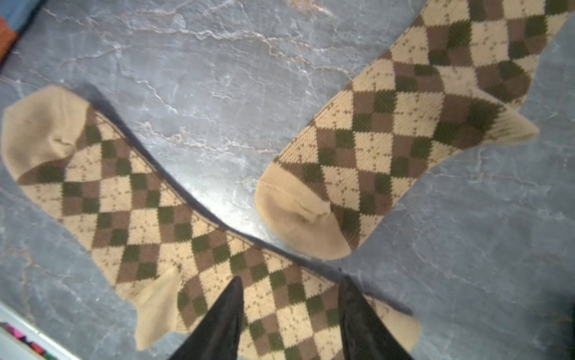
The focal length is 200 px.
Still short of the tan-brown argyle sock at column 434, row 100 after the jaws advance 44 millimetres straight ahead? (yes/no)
yes
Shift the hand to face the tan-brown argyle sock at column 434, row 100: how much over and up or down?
right by 88 millimetres, up by 71 millimetres
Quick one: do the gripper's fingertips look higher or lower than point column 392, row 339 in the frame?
higher
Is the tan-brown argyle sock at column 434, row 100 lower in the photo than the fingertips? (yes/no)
no
